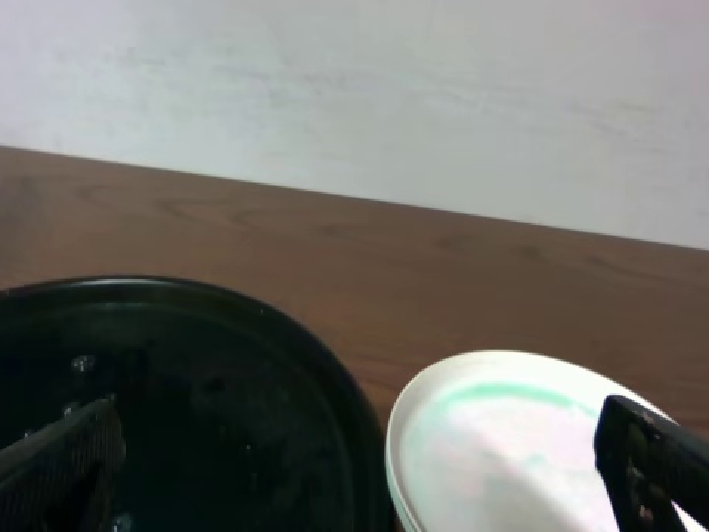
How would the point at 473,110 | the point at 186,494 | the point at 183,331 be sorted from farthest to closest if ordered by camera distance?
the point at 473,110 → the point at 183,331 → the point at 186,494

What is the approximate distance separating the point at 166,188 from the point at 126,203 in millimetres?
60

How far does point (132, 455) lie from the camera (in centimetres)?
27.2

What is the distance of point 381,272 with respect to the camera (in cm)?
47.1

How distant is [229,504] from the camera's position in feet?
0.825

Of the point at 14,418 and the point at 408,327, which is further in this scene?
the point at 408,327

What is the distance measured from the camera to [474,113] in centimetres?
54.6

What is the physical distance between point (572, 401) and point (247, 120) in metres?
0.477

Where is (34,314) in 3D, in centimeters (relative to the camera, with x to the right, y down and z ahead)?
(-24.6, 3.7, 36.4)

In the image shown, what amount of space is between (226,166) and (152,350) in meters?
0.346

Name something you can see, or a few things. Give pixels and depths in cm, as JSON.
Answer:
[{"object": "round tray", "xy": [177, 399], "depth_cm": 30.9}, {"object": "top plate", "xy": [517, 442], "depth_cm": 29.7}]

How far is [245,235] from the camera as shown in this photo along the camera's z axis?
51.3cm

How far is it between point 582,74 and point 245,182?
419mm

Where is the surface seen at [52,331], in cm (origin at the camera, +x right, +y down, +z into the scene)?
(-22.5, 4.9, 35.3)

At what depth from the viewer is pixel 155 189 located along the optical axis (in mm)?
595

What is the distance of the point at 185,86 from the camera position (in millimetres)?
589

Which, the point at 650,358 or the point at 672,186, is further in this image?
the point at 672,186

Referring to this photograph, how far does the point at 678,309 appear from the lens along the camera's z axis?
459mm
